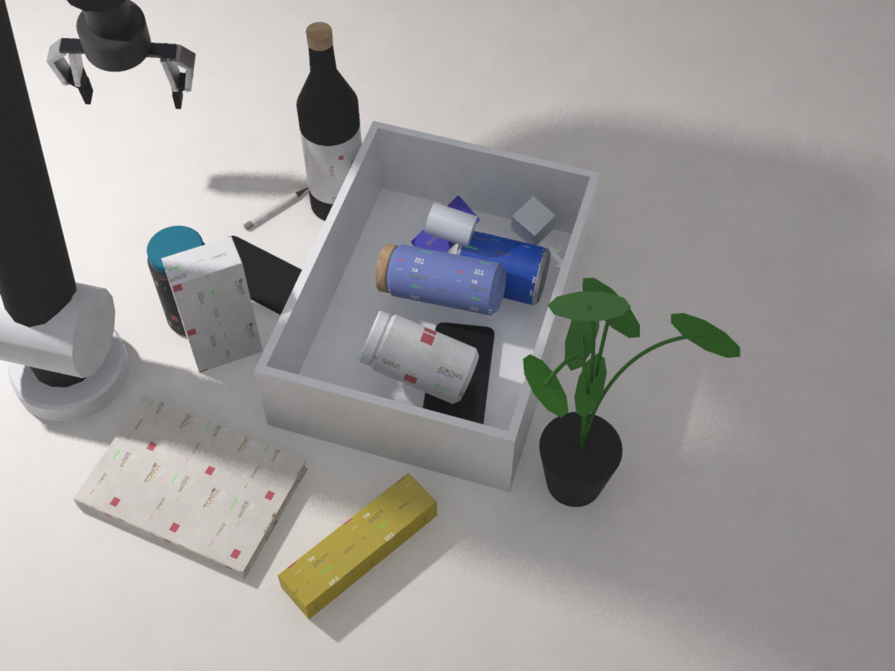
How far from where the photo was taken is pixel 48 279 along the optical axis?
50.46 inches

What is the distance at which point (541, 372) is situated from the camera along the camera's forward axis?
1041 mm

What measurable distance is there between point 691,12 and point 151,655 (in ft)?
4.004

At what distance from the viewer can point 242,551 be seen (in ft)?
4.311

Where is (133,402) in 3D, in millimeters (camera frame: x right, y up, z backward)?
(-379, -81, -1442)

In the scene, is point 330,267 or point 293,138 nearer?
point 330,267

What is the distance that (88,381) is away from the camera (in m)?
1.418

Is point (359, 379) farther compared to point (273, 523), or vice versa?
point (359, 379)

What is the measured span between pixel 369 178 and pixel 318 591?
55.6 cm

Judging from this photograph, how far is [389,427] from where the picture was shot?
1336 millimetres

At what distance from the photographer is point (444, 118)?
170.6 cm

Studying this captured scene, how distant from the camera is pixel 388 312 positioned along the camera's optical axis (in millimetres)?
1513

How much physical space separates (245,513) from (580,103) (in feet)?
2.559

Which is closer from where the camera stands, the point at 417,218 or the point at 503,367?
the point at 503,367

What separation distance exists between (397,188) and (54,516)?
2.010 ft

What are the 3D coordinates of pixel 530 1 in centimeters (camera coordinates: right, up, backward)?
(12.8, 51.6, -184.5)

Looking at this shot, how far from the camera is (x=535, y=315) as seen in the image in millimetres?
1510
